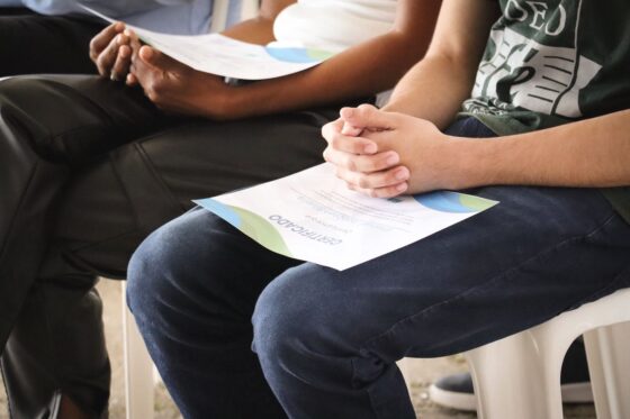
How far would I have to move to get from the white paper at (336, 217) to the shoe at (568, 381) in a straight line? [m]
0.75 meters
does the shoe at (568, 381) sit closer to the lens than the white paper at (336, 217) does
no
From where this photo was taken, how far away is the spot at pixel (128, 135)? [m]
1.71 meters
depth from camera for the spot at pixel (297, 30)
[m]
1.85 meters
Work out how far the spot at pixel (296, 114) is from the camera's viewpoint. [m]
1.70 meters
